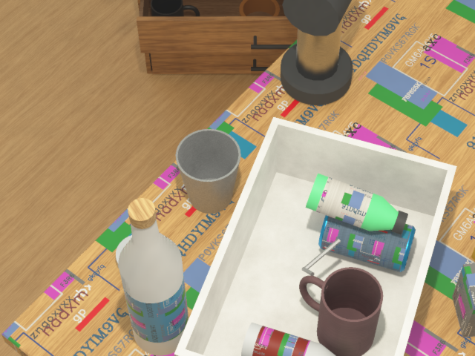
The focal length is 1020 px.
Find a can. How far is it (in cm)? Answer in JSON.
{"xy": [368, 243], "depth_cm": 137.2}
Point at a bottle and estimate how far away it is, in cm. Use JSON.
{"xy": [153, 282], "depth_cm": 119.0}
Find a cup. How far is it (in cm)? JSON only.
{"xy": [208, 164], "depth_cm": 148.1}
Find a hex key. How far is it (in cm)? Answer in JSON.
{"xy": [320, 256], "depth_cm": 133.3}
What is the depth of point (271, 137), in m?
1.40
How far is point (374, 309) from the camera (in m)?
1.32
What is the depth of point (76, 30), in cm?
272.0
